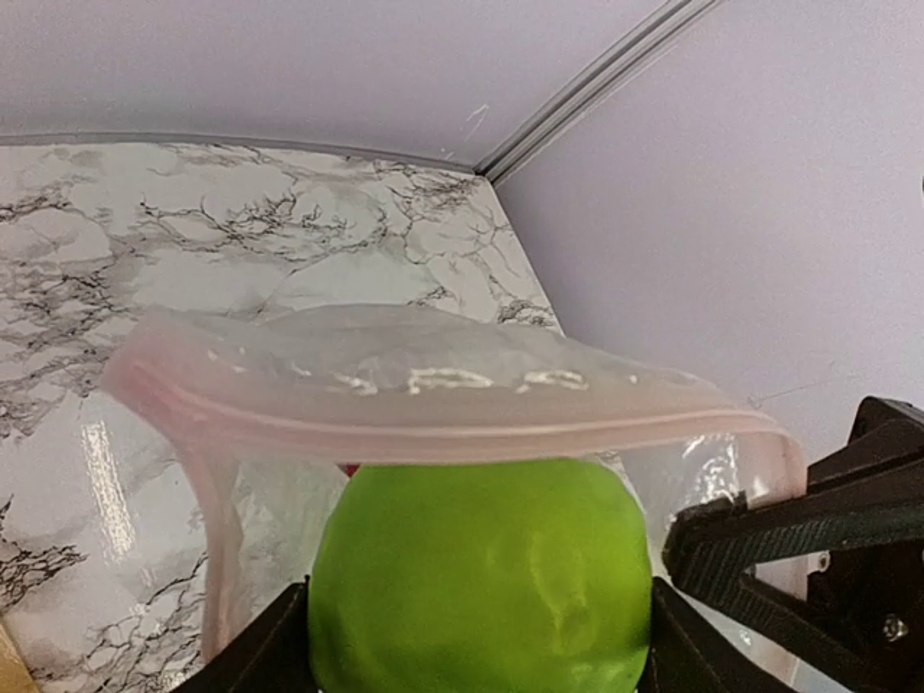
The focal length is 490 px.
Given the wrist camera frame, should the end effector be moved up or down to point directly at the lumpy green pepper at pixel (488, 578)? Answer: Up from the camera's view.
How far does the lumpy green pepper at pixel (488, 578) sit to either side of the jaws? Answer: Should be 2mm to the right.
